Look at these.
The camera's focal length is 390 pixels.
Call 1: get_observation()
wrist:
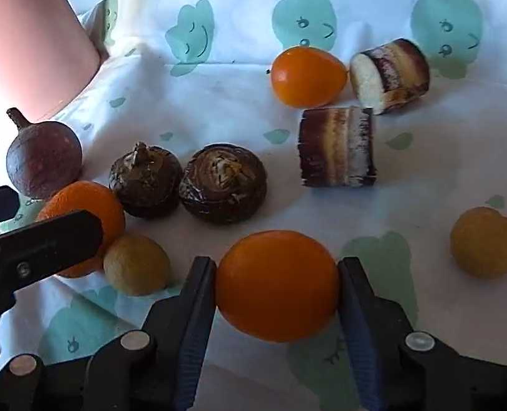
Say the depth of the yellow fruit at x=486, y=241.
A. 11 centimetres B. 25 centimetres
A. 11 centimetres
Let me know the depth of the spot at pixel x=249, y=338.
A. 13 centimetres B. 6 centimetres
A. 13 centimetres
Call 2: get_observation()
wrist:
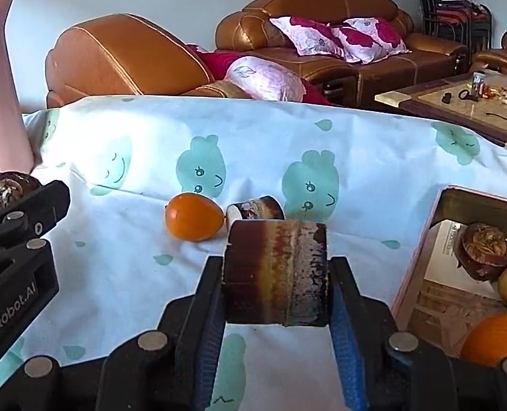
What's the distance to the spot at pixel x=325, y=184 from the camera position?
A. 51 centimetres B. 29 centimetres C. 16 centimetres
B. 29 centimetres
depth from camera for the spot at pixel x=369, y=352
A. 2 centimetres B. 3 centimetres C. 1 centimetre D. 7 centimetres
D. 7 centimetres
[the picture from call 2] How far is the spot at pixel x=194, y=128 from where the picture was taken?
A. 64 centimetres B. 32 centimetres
B. 32 centimetres
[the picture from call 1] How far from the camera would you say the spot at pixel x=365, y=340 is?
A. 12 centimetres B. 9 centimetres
B. 9 centimetres
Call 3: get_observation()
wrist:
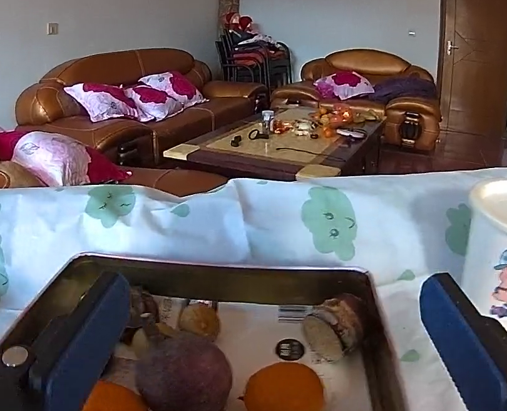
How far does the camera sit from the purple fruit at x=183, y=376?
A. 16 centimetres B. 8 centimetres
A. 16 centimetres
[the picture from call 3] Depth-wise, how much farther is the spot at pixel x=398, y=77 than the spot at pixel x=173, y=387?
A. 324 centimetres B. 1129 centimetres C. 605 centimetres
A. 324 centimetres
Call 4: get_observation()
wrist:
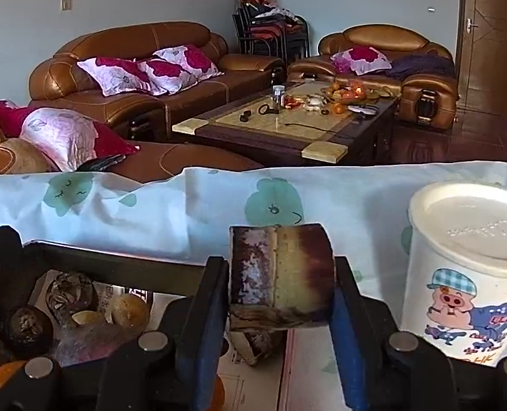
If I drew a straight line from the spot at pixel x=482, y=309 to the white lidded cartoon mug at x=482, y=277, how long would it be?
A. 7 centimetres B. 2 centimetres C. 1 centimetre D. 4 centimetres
B. 2 centimetres
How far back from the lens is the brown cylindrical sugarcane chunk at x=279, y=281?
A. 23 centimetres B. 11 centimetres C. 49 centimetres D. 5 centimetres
B. 11 centimetres
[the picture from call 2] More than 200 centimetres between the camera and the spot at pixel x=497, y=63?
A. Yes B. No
A. Yes
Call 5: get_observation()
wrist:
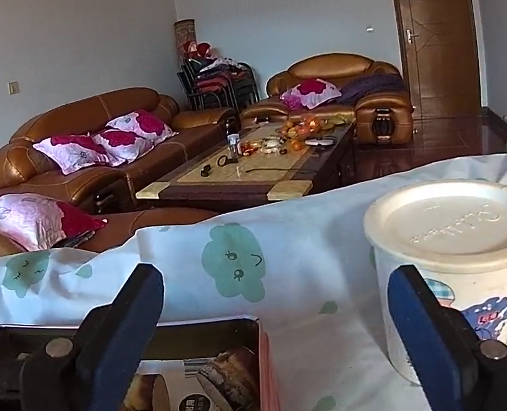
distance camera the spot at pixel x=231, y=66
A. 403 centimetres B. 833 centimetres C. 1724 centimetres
A. 403 centimetres
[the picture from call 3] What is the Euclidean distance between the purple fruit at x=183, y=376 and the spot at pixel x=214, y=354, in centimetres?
2 centimetres.
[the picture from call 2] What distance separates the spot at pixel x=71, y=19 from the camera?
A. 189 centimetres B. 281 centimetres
A. 189 centimetres
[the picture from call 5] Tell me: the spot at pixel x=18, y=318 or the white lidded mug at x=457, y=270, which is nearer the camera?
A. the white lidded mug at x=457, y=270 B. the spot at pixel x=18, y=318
A. the white lidded mug at x=457, y=270
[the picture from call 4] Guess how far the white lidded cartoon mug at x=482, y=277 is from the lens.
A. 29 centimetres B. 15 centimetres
B. 15 centimetres
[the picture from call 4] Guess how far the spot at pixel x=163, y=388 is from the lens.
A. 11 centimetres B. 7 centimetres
B. 7 centimetres
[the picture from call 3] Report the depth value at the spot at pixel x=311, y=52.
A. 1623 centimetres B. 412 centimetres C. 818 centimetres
B. 412 centimetres
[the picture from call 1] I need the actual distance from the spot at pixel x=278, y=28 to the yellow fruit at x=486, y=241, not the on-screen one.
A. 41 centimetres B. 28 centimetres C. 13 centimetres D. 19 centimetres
D. 19 centimetres
